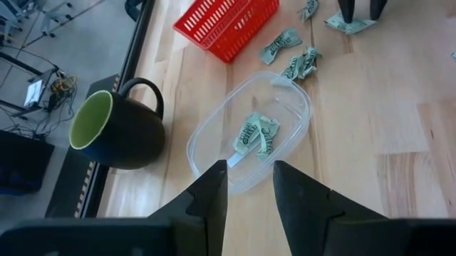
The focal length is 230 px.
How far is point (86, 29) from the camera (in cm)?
293.4
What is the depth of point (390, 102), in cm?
23.5
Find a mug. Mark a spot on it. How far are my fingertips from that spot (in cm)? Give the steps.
Where the fingertips would meet: at (251, 170), depth ≈ 11.0 cm
Mug: at (117, 128), depth ≈ 28.6 cm
Forward = object depth − fingertip depth = 28.6 − 11.0 = 17.6 cm
Right of the fingertips ≈ -14.9 cm
Down from the fingertips ≈ -2.1 cm
Distance = √(forward² + right² + down²) = √(17.6² + (-14.9)² + (-2.1)²) = 23.2 cm
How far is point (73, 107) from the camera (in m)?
2.358
